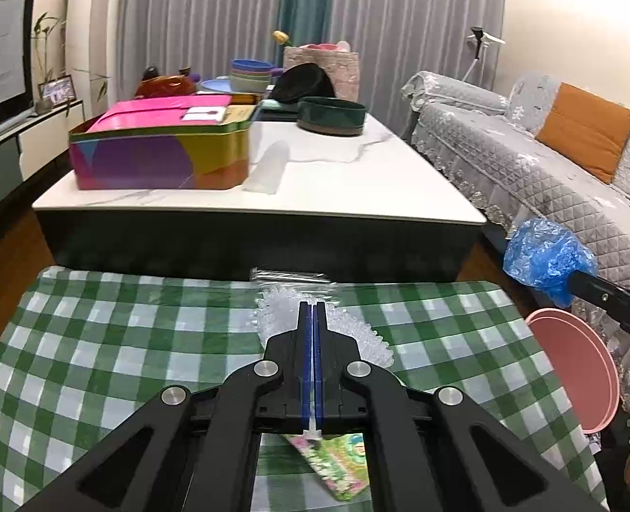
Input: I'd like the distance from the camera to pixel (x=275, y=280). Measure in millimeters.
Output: 327 millimeters or so.
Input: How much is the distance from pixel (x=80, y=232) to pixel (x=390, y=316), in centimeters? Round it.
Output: About 39 centimeters, straight-line.
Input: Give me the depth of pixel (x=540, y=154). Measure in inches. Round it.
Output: Roughly 33 inches.
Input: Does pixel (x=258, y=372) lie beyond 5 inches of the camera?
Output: no
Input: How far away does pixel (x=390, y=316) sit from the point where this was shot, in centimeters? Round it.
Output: Its depth is about 33 centimeters.
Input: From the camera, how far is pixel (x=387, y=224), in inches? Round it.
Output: Looks like 12 inches.
